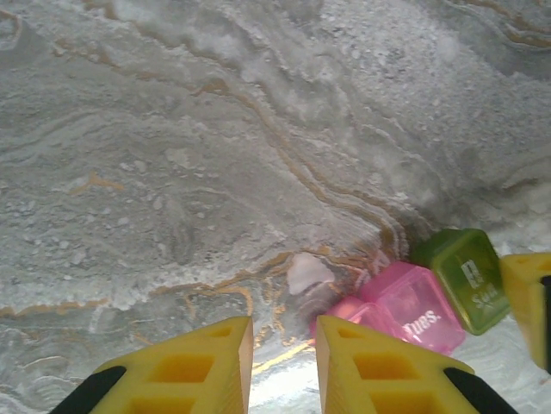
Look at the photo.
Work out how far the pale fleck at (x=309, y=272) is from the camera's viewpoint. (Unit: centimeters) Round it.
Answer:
15 centimeters.
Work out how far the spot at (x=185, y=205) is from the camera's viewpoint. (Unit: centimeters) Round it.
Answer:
14 centimeters.
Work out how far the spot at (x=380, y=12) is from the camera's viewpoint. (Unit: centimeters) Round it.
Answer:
16 centimeters.
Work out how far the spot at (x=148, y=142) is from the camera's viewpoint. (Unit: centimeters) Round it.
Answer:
14 centimeters.
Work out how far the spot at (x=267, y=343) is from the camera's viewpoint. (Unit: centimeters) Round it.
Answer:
15 centimeters.
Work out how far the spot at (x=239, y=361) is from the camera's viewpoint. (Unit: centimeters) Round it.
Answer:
7 centimeters.
